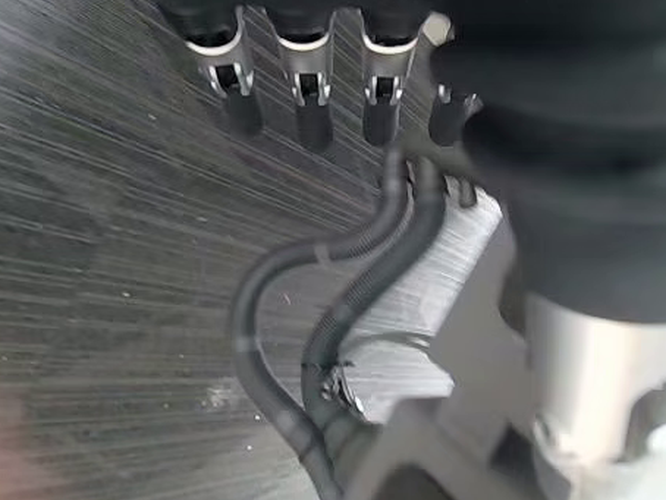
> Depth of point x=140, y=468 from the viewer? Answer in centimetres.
The distance from the camera to point x=140, y=468 is 98.0 centimeters.
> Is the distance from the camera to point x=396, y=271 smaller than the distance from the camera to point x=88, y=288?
Yes.
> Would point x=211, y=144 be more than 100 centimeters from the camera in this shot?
No.
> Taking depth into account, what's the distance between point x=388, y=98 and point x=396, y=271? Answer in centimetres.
As the crow flies, point x=388, y=98 to point x=396, y=271 is 37.6 centimeters.
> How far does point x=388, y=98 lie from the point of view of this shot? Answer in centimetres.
In this image, the depth of point x=388, y=98 is roughly 15.3 centimeters.
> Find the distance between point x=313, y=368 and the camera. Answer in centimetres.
The camera is separated from point x=313, y=368 by 53.8 centimeters.
